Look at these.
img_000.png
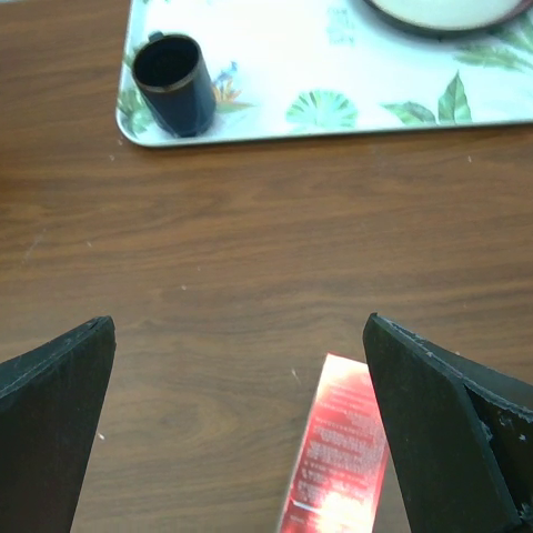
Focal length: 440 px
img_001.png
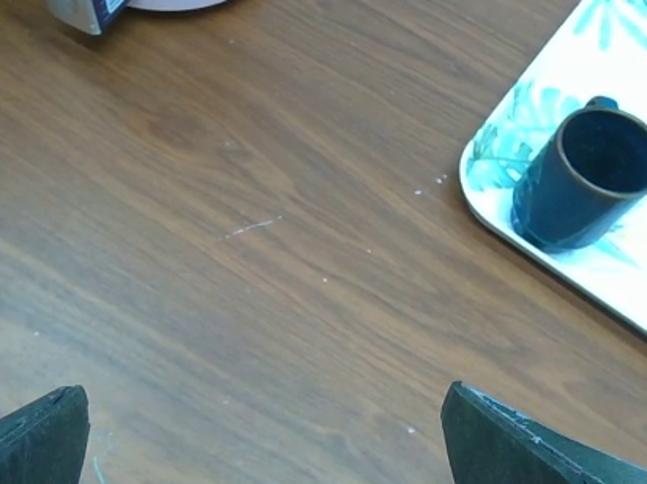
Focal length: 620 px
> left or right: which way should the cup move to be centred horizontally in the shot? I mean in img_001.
left
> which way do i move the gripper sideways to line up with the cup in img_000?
left
